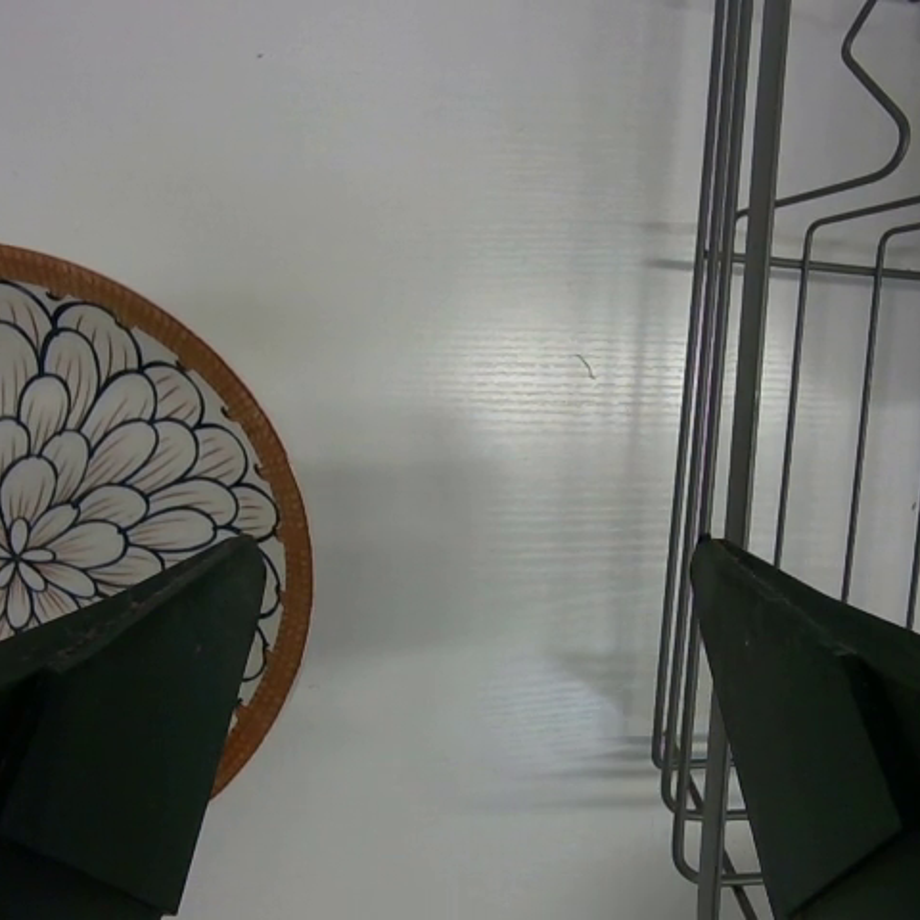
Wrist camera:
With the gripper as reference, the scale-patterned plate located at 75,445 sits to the left.
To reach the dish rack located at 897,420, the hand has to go right.
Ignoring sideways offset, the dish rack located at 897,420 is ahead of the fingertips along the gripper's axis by 5.0 in.
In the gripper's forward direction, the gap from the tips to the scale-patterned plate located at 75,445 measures 3.3 in.
